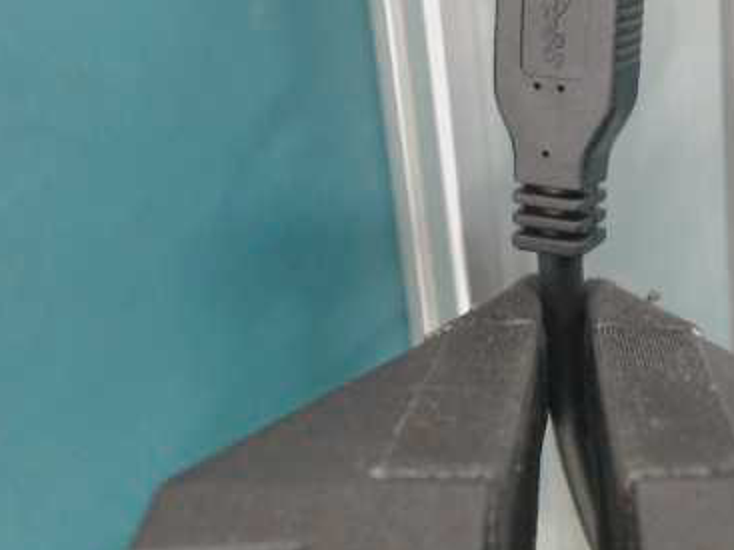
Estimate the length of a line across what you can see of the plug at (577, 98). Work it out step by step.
Physical size: about 1.6 cm
Opposite edges: (497, 92), (635, 103)
Apparent size = sqrt((635 - 497)^2 + (103 - 92)^2) = 138 px
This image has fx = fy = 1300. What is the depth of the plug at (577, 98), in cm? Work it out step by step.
Distance = focal length * physical size / apparent size = 1300 * 1.6 / 138 = 15.1 cm
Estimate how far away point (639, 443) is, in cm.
9.4
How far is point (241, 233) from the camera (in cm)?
18.7
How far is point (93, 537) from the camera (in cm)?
19.4
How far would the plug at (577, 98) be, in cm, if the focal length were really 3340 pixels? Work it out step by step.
Distance = focal length * physical size / apparent size = 3340 * 1.6 / 138 = 38.7 cm
